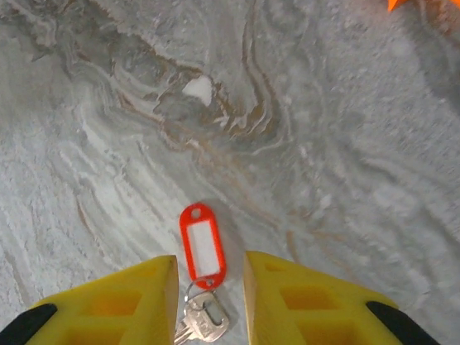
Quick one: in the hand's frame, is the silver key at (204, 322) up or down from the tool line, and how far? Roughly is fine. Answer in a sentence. The up/down offset of the silver key at (204, 322) from the tool axis, in the gripper's own frame, is 9 centimeters down.
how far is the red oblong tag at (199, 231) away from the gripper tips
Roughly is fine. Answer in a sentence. Measured at the fingertips, my distance to the red oblong tag at (199, 231) is 10 centimeters.
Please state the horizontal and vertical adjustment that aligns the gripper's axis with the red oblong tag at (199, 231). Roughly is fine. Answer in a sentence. The in-plane displacement from the gripper axis to the red oblong tag at (199, 231) amounts to 1 centimeter to the left and 6 centimeters down.
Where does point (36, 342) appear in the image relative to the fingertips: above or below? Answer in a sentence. Point (36, 342) appears below the fingertips in the image.
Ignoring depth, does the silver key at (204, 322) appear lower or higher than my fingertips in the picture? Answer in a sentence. In the picture, the silver key at (204, 322) appears lower than the fingertips.
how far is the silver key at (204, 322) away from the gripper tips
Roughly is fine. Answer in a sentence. Measured at the fingertips, my distance to the silver key at (204, 322) is 11 centimeters.
